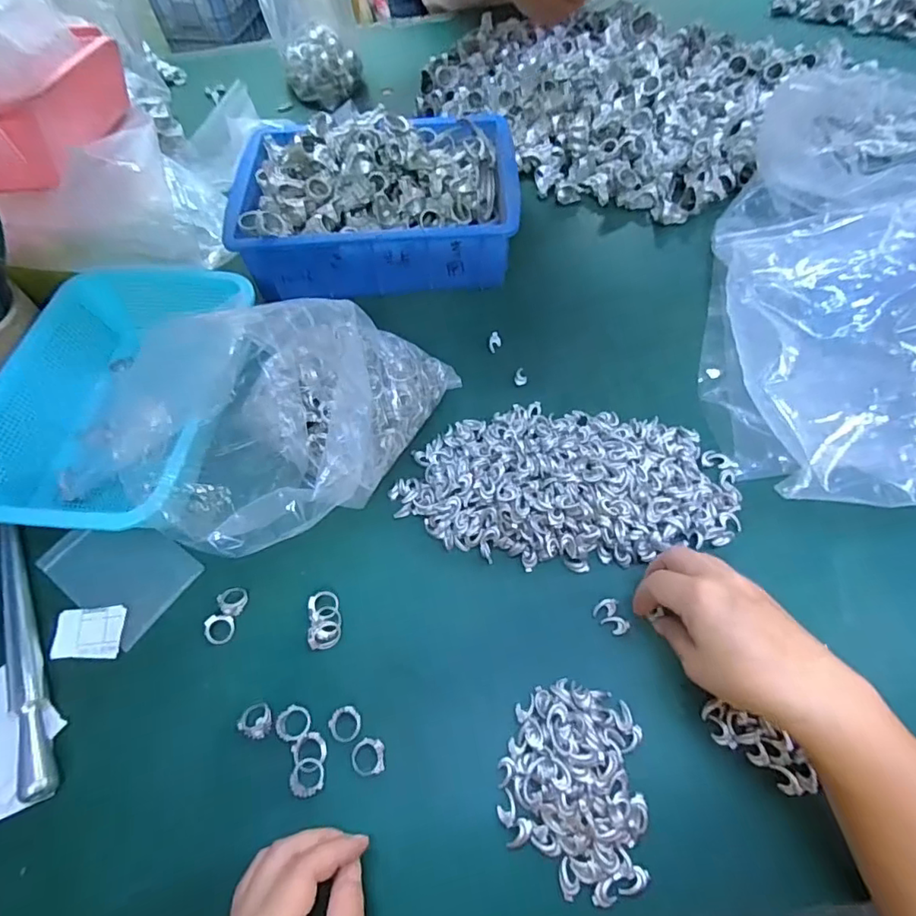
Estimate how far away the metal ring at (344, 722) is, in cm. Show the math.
Opposite edges: (345, 705), (345, 743)
Physical span ≈ 2.7 cm
Apparent span = 743 − 705 = 38 px
Focal length ≈ 530 px
Distance from the camera = focal length × physical span ÷ apparent span = 530 × 2.7 ÷ 38 = 37.7 cm
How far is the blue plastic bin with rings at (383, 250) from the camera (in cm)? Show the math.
Opposite edges: (223, 222), (522, 201)
Physical span ≈ 32.8 cm
Apparent span = √((522 − 223)² + (222 − 201)²) = 300 px
Distance from the camera = focal length × physical span ÷ apparent span = 530 × 32.8 ÷ 300 = 57.9 cm
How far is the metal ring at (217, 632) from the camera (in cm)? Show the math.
Opposite edges: (203, 630), (235, 630)
Physical span ≈ 2.5 cm
Apparent span = 235 − 203 = 32 px
Distance from the camera = focal length × physical span ÷ apparent span = 530 × 2.5 ÷ 32 = 41.4 cm
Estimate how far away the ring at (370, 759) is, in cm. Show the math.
Opposite edges: (367, 736), (367, 777)
Physical span ≈ 2.7 cm
Apparent span = 777 − 736 = 41 px
Distance from the camera = focal length × physical span ÷ apparent span = 530 × 2.7 ÷ 41 = 34.9 cm
